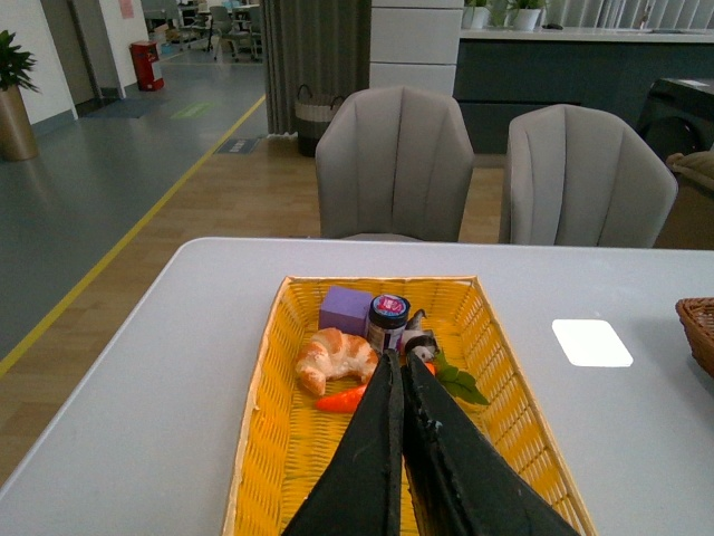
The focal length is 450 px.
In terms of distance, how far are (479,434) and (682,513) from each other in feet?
1.575

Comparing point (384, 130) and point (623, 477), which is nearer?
point (623, 477)

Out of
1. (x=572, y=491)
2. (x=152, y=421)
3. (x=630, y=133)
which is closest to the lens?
(x=572, y=491)

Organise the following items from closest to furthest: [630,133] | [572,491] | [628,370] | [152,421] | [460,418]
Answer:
[460,418], [572,491], [152,421], [628,370], [630,133]

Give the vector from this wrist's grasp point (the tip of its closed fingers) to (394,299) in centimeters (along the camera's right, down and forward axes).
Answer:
(3.7, 1.0, 43.8)

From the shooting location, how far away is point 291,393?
0.510m

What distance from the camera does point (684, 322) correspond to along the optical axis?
0.578 metres

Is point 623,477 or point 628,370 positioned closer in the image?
point 623,477

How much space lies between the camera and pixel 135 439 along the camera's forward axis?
47.1cm

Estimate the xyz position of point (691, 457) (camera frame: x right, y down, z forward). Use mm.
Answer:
(351, 192, 462)

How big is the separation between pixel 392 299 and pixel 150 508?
32.6 centimetres

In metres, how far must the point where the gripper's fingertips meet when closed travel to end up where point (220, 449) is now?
0.417

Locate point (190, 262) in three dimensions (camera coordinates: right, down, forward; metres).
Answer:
(-0.298, -0.020, 0.796)

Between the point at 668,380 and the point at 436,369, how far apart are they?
0.305m

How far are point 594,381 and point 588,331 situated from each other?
0.354 feet

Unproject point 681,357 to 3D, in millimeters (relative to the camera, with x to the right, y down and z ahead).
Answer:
(437, 113, 593)

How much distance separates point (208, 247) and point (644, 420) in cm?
73.4

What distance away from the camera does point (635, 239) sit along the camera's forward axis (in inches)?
44.55

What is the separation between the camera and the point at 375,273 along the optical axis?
2.516ft

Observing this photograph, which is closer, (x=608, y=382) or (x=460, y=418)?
(x=460, y=418)

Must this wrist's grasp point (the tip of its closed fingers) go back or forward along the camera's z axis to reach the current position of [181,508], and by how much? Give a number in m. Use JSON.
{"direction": "forward", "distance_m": 0.301}

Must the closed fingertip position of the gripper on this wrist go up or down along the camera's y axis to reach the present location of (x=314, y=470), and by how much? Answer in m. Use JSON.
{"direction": "down", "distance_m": 0.168}

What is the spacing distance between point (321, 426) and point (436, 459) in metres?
0.431

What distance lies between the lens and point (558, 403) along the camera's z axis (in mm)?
517

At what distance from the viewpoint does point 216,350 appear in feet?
1.940

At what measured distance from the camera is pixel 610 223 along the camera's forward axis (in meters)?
1.145

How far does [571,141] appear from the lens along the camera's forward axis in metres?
1.089
